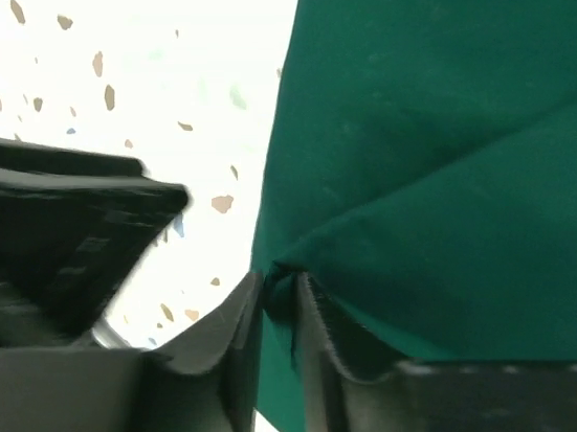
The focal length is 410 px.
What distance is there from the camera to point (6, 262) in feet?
0.41

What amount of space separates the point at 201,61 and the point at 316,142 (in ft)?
0.38

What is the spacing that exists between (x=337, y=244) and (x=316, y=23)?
0.257ft

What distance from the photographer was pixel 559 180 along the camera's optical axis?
11.7 cm

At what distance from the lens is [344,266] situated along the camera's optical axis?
15.0 cm

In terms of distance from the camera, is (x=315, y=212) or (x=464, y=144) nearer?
(x=464, y=144)

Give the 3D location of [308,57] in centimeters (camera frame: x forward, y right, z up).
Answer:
(15.0, 0.7, 5.7)

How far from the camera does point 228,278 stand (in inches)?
11.48

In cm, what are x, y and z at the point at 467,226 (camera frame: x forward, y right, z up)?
(13.2, 5.7, -0.3)

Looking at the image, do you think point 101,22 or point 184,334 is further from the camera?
point 101,22

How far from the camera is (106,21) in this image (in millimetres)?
264

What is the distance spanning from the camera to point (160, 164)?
0.939ft

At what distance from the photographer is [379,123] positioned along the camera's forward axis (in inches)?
5.43

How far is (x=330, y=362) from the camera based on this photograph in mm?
69

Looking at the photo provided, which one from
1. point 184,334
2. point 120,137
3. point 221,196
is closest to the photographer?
point 184,334

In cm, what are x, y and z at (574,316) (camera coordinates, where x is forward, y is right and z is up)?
(12.4, 8.7, -3.1)

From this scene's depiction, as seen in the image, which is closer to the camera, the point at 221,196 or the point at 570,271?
the point at 570,271

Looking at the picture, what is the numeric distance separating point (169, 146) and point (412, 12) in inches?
7.42

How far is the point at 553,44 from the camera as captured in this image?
0.369 feet

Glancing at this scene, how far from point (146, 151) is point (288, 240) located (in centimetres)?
16.5

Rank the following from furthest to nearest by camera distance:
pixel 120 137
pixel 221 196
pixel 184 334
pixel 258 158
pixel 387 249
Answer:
pixel 120 137, pixel 221 196, pixel 258 158, pixel 387 249, pixel 184 334

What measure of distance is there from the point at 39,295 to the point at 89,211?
33 mm

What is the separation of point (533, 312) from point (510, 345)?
0.051 ft
